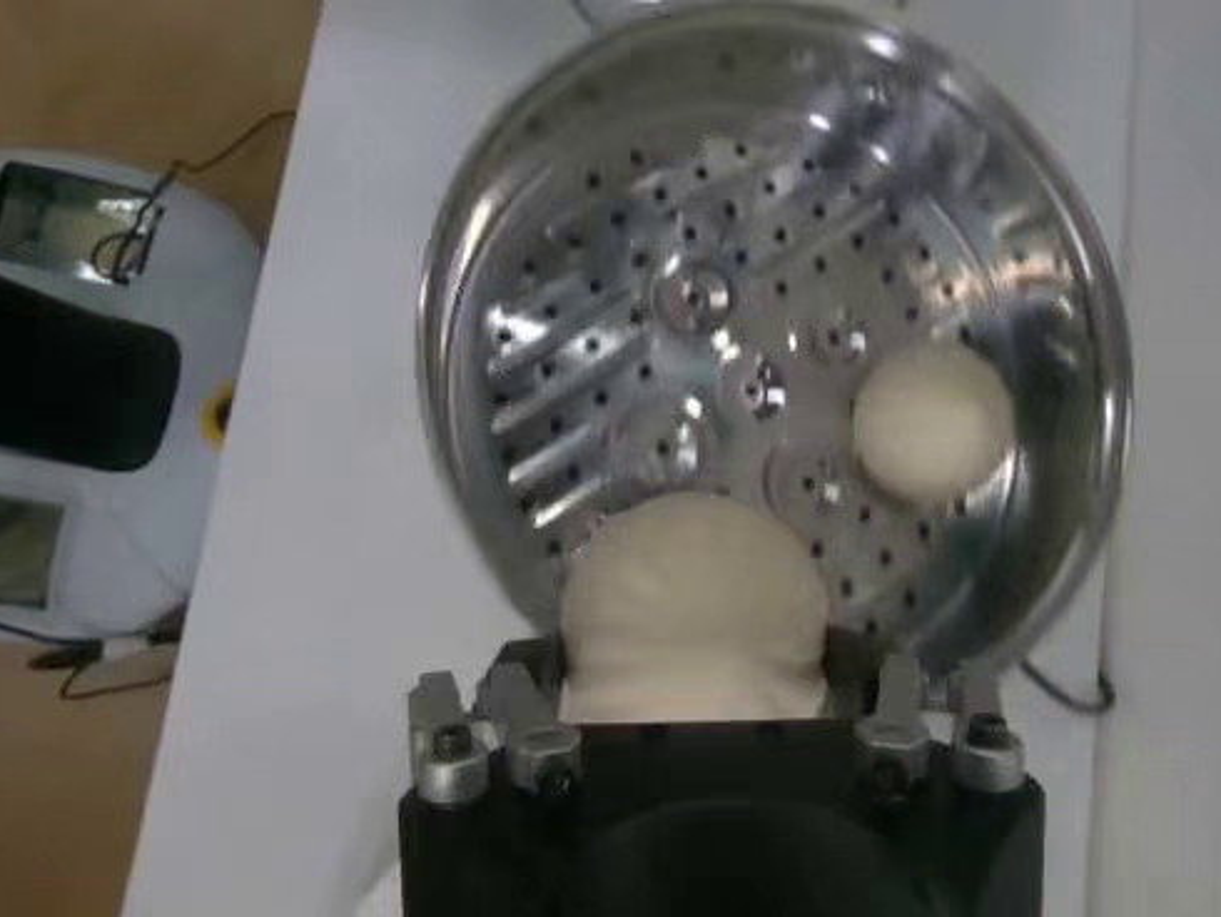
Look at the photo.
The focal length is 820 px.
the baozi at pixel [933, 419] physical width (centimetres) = 7
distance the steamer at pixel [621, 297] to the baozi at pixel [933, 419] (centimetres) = 16
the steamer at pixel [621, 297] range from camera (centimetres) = 39
